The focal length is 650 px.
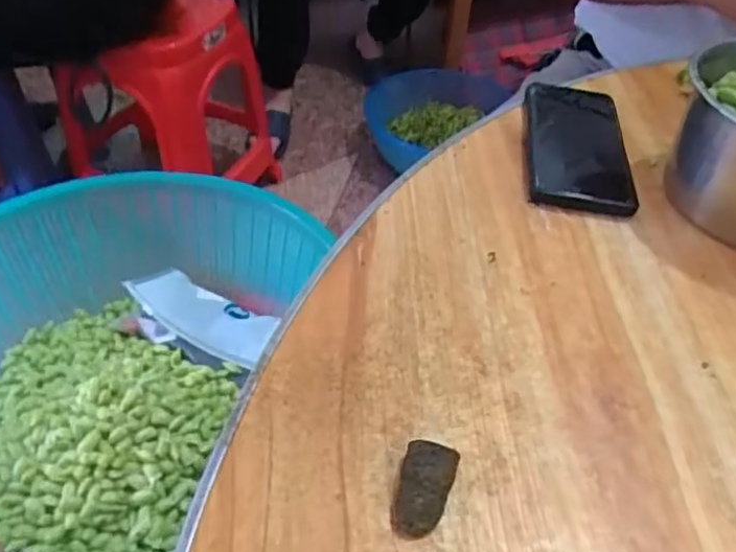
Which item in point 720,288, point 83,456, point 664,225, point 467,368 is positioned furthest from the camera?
point 83,456

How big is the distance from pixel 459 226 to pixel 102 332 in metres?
0.42

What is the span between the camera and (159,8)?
116.5 cm

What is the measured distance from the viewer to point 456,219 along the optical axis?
0.43 meters

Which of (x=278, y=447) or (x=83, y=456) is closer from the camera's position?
(x=278, y=447)

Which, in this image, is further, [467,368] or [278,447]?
[467,368]

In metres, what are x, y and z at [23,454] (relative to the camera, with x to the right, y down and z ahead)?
(-0.266, 0.137, 0.521)

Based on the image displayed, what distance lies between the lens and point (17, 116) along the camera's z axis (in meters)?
1.26

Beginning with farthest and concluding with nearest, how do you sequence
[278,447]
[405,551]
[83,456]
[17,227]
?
[17,227]
[83,456]
[278,447]
[405,551]

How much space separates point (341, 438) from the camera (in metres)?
0.32

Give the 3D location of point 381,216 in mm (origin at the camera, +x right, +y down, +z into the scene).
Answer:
(9, -40, 432)

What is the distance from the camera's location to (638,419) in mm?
332

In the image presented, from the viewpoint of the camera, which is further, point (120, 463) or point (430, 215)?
point (120, 463)

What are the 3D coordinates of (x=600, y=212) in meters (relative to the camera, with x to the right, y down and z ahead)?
(0.163, -0.044, 0.443)

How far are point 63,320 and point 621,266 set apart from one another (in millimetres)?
563

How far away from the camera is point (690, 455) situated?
1.054 ft

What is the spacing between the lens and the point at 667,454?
12.59 inches

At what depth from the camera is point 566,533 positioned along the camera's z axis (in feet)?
0.96

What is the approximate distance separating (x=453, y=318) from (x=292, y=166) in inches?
52.89

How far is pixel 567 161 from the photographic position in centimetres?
92.8

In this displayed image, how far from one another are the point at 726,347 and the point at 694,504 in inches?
4.17

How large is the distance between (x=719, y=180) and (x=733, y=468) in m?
0.21

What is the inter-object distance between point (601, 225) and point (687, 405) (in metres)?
0.14
